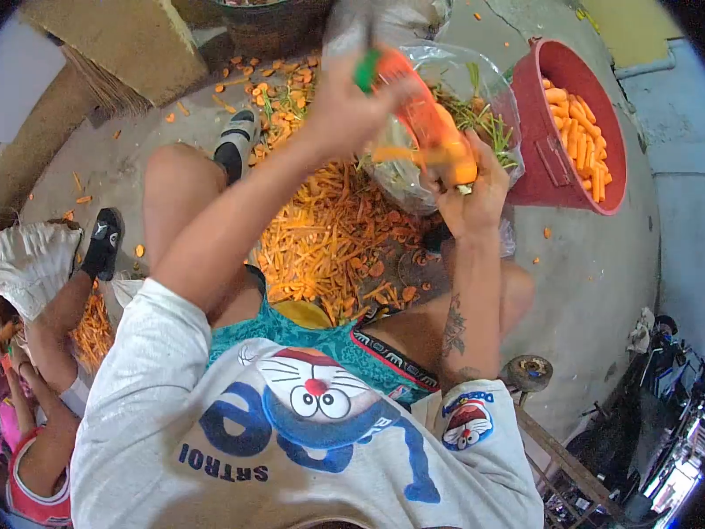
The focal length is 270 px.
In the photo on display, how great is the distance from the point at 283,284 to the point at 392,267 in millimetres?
355

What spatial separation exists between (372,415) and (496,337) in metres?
0.198

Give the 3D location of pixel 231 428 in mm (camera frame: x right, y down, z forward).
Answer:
(-95, 132, 172)

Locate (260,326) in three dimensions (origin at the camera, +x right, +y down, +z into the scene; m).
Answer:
(-0.146, 0.100, 0.409)

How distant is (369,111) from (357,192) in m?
0.600

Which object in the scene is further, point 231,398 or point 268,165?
point 268,165

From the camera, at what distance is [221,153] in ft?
2.137

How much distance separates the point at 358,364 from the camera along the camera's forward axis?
438mm

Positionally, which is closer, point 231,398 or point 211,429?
point 211,429

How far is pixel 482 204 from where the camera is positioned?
0.837 feet

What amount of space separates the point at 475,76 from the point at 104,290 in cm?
133.9

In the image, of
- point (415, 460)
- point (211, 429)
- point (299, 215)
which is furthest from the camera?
point (299, 215)

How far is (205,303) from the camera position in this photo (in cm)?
26.1

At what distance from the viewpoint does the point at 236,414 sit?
0.189 metres

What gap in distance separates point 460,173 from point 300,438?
0.988 ft

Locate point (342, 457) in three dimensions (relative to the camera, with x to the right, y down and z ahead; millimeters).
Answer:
(-7, 177, 204)

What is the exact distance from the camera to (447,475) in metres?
0.188

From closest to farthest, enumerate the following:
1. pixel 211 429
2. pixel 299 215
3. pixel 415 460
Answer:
pixel 211 429, pixel 415 460, pixel 299 215

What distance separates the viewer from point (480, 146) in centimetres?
24.2

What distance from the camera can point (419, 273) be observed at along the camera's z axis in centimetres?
89.9

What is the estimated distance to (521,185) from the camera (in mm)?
880

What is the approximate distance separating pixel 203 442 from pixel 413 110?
1.086ft

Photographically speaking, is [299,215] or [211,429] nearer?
[211,429]
